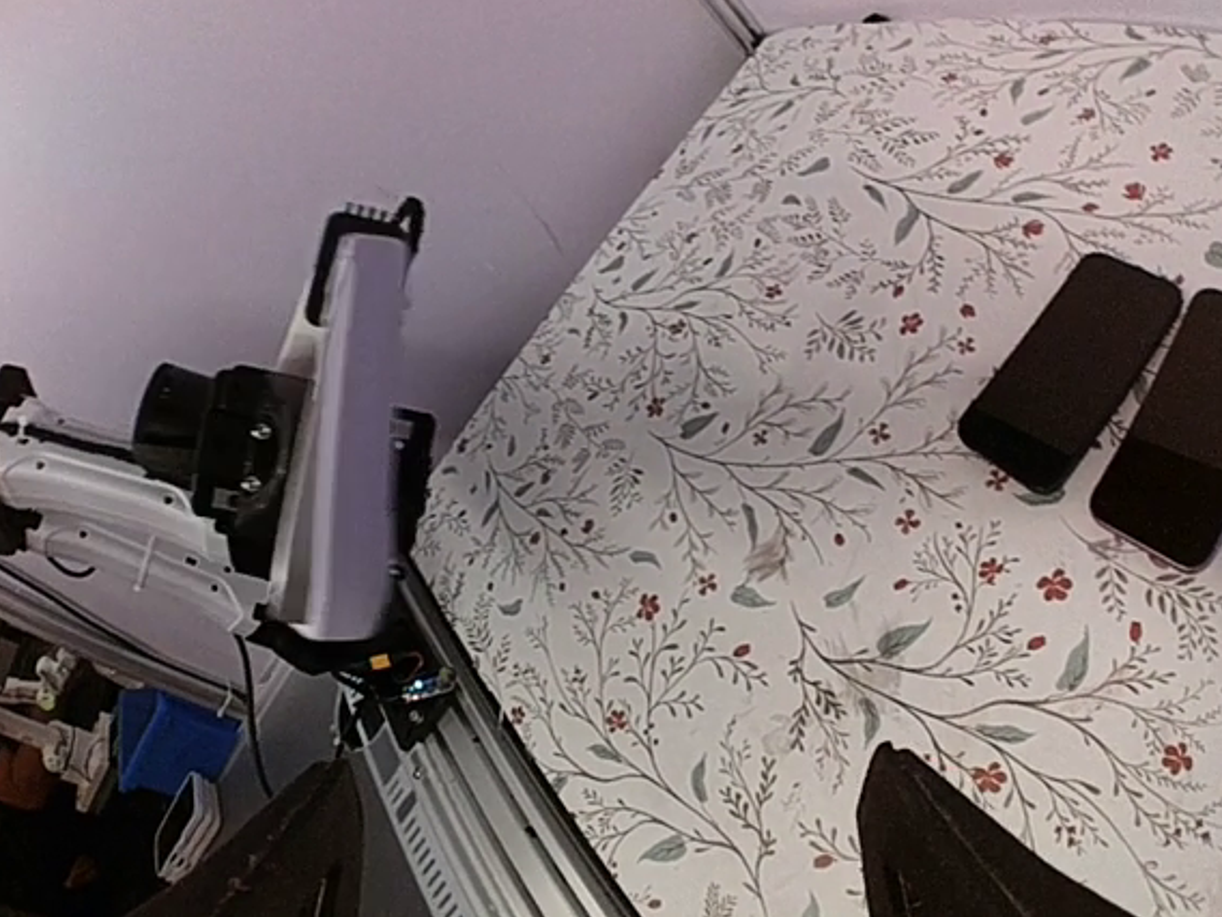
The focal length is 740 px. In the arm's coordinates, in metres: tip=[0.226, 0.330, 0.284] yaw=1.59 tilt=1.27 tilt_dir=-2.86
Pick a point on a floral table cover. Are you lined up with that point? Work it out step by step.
Floral table cover: at (721, 560)
Spot straight below the gripper: (1007, 860)
Offset right in the picture ≈ -0.125 m
Offset up in the picture ≈ 0.214 m
Picture right, in the arm's axes = (cos(yaw), sin(yaw)) = (cos(1.59), sin(1.59)) = (-0.019, 1.000)
Picture up, in the arm's axes = (-sin(yaw), cos(yaw)) = (-1.000, -0.019)
Move = offset right · picture right + offset up · picture up = -0.125 · (-0.019, 1.000) + 0.214 · (-1.000, -0.019) = (-0.212, -0.129) m
Target = tip + move = (0.226, 0.330) + (-0.212, -0.129) = (0.014, 0.201) m
Distance to move = √((-0.212)² + (-0.129)²) = 0.248 m
Lined up (within 0.02 m)? 0.248 ≥ 0.02, so no
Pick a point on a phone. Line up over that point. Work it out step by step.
Phone: at (1033, 420)
Spot straight below the gripper: (1007, 860)
Offset right in the picture ≈ 0.080 m
Offset up in the picture ≈ 0.203 m
Picture right, in the arm's axes = (cos(yaw), sin(yaw)) = (cos(1.59), sin(1.59)) = (-0.019, 1.000)
Picture up, in the arm's axes = (-sin(yaw), cos(yaw)) = (-1.000, -0.019)
Move = offset right · picture right + offset up · picture up = 0.080 · (-0.019, 1.000) + 0.203 · (-1.000, -0.019) = (-0.205, 0.076) m
Target = tip + move = (0.226, 0.330) + (-0.205, 0.076) = (0.021, 0.406) m
Distance to move = √((-0.205)² + 0.076²) = 0.219 m
Lined up to begin with (within 0.02 m)? 0.219 ≥ 0.02, so no
